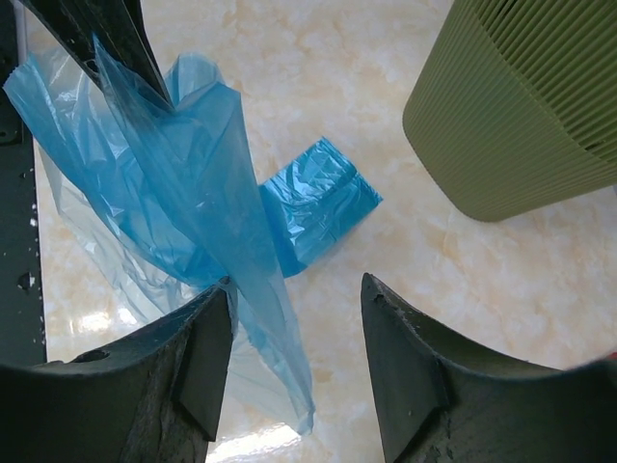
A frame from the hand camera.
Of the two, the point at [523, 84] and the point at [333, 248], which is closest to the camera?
the point at [523, 84]
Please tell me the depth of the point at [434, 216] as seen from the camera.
approx. 45.9 cm
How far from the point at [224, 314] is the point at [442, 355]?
approx. 7.3 cm
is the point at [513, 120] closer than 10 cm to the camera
no
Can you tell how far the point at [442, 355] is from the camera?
approx. 7.6 cm
